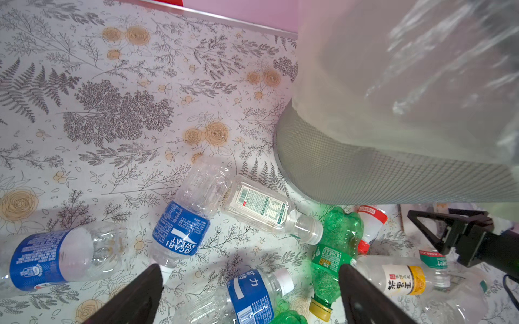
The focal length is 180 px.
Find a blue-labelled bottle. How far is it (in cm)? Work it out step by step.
Pixel: (182, 225)
Opposite edges: (166, 207), (206, 230)
Apparent size = √((206 - 166)² + (230 - 207)²) = 46 px
Actual size ≈ 5.9 cm
Distance from the camera = focal length · actual size / apparent size = 180 · 5.9 / 46 = 23.1 cm
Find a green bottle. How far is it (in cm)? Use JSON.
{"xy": [336, 251], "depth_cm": 28.2}
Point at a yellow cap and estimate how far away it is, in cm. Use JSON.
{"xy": [318, 308], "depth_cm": 27.2}
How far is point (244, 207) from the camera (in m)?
0.255
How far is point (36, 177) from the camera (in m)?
0.251
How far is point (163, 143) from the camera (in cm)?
30.3
